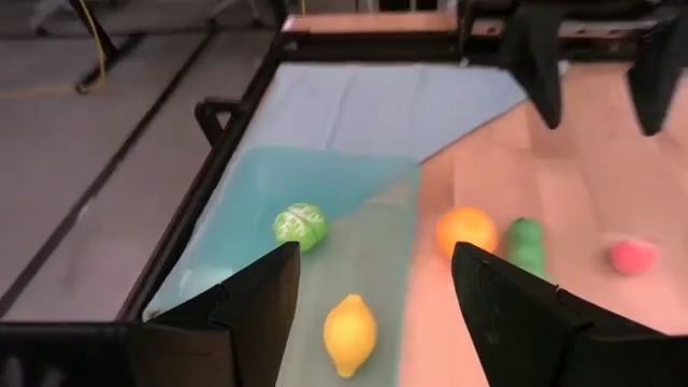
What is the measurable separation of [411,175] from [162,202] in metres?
1.510

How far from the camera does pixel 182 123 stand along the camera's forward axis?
1.913m

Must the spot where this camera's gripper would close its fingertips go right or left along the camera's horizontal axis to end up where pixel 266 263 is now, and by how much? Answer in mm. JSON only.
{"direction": "left", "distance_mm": 30}

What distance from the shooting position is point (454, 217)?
1.057 feet

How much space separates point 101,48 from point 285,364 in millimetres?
2875

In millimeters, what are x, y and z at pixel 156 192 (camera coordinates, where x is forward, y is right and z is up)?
(1605, -886, 19)

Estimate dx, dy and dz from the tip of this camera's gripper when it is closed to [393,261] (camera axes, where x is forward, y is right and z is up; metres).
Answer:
(0.240, 0.037, -0.046)

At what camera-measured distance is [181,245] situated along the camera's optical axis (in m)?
0.376

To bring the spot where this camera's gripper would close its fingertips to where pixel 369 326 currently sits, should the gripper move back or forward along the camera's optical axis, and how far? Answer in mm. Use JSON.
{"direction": "forward", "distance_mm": 163}

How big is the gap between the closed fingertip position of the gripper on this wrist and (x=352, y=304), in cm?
18.6

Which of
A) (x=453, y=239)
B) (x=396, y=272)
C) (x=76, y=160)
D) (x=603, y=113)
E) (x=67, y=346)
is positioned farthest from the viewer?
(x=76, y=160)

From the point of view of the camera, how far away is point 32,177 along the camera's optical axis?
1764 millimetres

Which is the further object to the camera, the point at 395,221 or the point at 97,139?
the point at 97,139

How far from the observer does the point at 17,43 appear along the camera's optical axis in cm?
278.1

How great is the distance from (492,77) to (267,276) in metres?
0.526

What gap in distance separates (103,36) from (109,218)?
1549 mm

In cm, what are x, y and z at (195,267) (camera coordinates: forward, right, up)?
(34.3, -15.1, -6.9)

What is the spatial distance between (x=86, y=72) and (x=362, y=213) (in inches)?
111.62

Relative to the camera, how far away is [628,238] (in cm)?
33.9

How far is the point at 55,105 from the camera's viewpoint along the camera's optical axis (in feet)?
7.085

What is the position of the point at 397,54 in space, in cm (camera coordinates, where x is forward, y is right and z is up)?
(56.3, 8.1, 23.2)

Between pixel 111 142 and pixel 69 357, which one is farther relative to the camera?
pixel 111 142

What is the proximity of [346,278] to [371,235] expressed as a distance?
0.179 ft

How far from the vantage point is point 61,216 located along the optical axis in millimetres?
1579

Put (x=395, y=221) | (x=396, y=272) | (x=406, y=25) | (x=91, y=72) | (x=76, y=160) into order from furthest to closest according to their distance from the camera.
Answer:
(x=91, y=72)
(x=76, y=160)
(x=406, y=25)
(x=395, y=221)
(x=396, y=272)

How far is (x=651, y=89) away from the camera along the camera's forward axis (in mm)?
231

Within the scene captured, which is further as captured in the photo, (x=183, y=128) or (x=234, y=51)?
(x=234, y=51)
